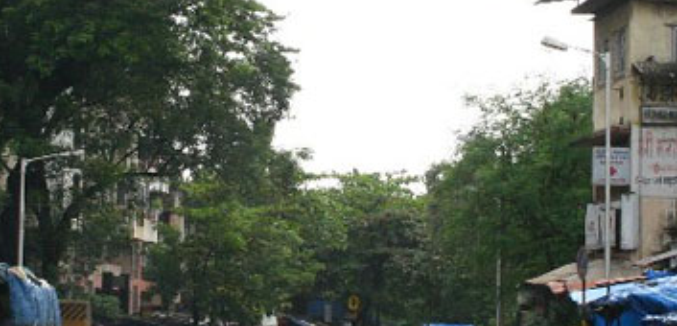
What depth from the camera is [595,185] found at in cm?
4986

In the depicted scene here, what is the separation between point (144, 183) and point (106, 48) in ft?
35.0

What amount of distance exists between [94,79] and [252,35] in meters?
4.78

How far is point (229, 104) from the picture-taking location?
173 ft

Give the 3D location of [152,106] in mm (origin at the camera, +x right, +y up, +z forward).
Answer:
(-5362, 1631, 51987)

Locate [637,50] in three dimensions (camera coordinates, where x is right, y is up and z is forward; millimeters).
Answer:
(8223, 3091, 50172)

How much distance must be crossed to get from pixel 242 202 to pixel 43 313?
45327 millimetres

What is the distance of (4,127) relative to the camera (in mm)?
53705

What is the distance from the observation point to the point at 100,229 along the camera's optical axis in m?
70.2

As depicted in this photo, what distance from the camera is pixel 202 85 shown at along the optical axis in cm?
5185

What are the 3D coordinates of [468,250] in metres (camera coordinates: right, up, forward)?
(4.61, -3.09, 64.44)

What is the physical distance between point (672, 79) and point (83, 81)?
1668cm

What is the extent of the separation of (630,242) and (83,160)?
17.1 m

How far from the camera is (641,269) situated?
47.2 metres

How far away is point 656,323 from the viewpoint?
29981 millimetres

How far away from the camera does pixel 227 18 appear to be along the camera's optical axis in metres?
51.4

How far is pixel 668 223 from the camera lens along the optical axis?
50.6 m

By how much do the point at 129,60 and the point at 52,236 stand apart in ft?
34.4
